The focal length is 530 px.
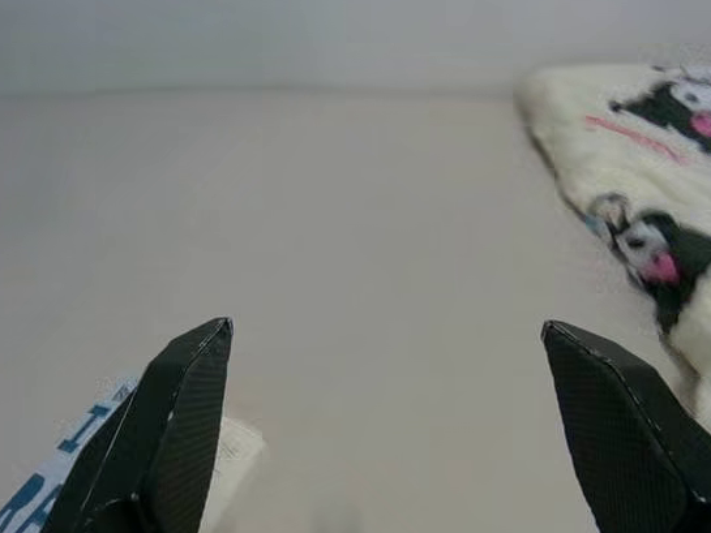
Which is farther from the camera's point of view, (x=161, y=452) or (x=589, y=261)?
(x=589, y=261)

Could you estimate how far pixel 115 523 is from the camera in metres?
0.065

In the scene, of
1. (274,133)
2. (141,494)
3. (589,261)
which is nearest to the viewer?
(141,494)

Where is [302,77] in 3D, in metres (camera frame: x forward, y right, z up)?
(0.895, -0.089, 0.317)

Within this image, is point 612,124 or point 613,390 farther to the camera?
point 612,124

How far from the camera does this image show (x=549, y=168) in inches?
29.97

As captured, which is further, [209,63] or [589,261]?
[209,63]

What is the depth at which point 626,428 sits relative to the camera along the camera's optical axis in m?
0.079

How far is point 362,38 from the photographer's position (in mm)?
858

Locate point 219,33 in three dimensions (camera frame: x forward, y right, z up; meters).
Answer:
(0.848, -0.216, 0.372)

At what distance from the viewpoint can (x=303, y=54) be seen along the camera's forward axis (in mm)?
872

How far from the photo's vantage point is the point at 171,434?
0.245ft

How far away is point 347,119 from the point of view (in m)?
0.835

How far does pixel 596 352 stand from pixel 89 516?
0.080 m

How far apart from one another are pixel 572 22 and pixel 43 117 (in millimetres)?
849

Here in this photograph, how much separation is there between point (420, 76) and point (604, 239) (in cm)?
42.8

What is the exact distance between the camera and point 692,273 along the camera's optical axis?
53.5cm

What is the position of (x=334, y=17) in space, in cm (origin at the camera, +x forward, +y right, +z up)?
(83.8, -3.3, 39.1)

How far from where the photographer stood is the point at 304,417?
1.423ft

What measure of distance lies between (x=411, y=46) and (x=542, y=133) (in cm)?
25.5

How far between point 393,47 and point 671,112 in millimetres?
428

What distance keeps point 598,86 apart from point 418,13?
0.298m

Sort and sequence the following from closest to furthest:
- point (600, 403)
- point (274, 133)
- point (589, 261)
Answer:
point (600, 403), point (589, 261), point (274, 133)
